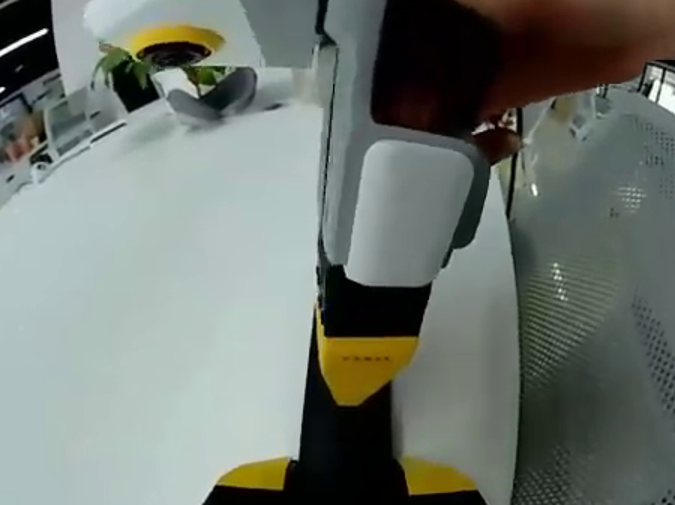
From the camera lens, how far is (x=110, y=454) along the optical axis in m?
0.109

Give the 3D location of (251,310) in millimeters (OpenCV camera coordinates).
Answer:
(-51, 34, 181)

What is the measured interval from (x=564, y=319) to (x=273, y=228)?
0.207m

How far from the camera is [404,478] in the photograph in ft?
0.257

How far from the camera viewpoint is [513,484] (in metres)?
0.096

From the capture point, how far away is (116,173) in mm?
406

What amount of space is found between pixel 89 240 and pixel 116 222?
0.121 ft

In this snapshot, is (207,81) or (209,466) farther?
(207,81)

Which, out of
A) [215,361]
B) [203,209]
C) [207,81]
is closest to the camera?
[215,361]

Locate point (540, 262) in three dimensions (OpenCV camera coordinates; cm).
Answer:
(13.2, 0.2, 17.6)

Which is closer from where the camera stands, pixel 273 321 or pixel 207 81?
pixel 273 321

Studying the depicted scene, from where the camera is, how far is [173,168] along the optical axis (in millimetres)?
368

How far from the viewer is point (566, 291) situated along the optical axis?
0.470 ft

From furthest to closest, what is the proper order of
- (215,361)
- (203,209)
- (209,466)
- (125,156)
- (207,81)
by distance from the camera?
(207,81)
(125,156)
(203,209)
(215,361)
(209,466)

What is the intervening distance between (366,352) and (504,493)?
10.0 cm

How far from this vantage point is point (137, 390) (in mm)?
140

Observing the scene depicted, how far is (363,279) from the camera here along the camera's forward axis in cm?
6.3

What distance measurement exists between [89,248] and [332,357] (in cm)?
30.9

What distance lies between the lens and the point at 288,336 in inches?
6.53

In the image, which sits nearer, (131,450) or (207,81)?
(131,450)

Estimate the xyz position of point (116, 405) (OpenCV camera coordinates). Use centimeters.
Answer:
(-12.8, 8.0, 13.2)

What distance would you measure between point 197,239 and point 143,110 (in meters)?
0.968

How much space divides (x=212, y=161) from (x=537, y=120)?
1.084m
